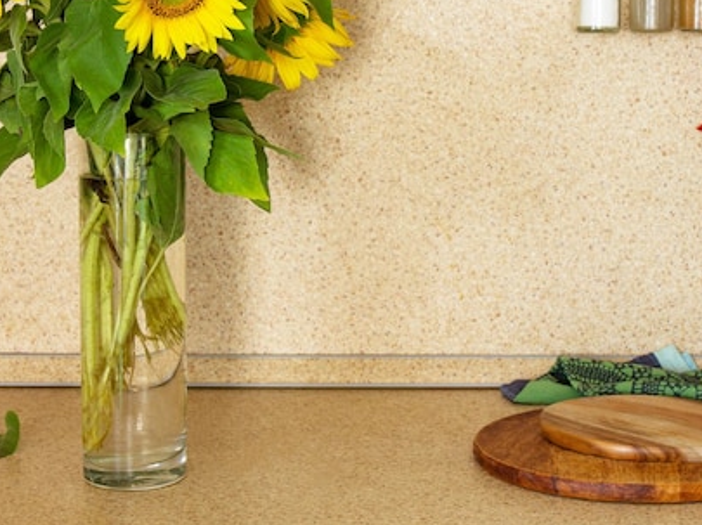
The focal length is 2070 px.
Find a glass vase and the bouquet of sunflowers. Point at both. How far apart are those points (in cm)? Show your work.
Glass vase: at (132, 314), depth ≈ 168.7 cm
Bouquet of sunflowers: at (148, 28), depth ≈ 164.6 cm
Gap across the image ≈ 23.1 cm
Depth gap = 168.7 - 164.6 = 4.1 cm
Straight-line distance = √(gap across the image² + depth gap²) = √(23.1² + 4.1²) = 23.5 cm
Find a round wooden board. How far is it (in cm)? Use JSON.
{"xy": [598, 472], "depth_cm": 167.3}
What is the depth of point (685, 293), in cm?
200.5
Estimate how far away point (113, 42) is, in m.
1.640
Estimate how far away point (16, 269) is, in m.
2.015
